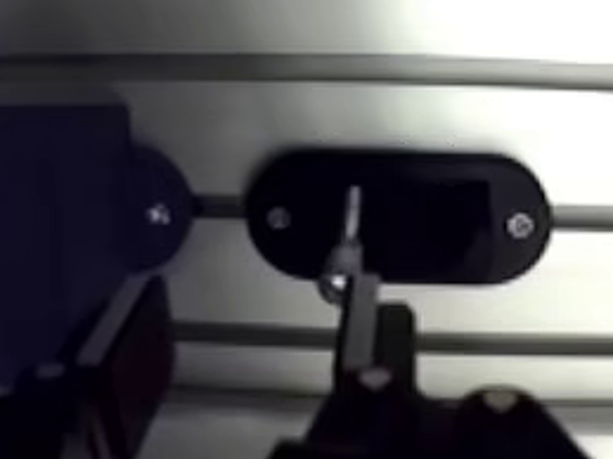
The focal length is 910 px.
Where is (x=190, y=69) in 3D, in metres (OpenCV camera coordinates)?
(-0.041, -0.055, 0.313)

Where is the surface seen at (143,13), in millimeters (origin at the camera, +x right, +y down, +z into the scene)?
(-57, -74, 302)

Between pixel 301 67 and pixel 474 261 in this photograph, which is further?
pixel 301 67

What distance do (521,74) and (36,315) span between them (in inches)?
6.96

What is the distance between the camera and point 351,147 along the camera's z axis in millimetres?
309

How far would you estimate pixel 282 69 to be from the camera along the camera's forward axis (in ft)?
1.016

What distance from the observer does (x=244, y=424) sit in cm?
34.3

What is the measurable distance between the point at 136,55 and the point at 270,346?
0.387 ft

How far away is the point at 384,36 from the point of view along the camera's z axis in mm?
294

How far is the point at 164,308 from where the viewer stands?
0.583 ft

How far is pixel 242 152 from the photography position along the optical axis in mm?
315

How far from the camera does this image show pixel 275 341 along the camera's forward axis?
34.1 centimetres

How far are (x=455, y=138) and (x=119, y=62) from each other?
12.1cm

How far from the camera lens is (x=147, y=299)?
6.66 inches

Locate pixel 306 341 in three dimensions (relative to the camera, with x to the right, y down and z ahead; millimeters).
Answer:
(0, 42, 339)

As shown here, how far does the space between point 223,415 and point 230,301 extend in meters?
0.046

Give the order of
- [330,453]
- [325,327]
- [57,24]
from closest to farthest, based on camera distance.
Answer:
[330,453] < [57,24] < [325,327]

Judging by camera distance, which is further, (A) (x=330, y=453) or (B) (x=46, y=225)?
(B) (x=46, y=225)

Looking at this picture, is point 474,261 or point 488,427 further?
point 474,261

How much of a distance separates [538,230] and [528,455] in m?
0.192

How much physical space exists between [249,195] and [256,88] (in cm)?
3.7

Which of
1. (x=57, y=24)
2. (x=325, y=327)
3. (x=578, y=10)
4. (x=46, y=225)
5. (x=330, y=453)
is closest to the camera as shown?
(x=330, y=453)

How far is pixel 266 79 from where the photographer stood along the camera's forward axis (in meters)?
0.306
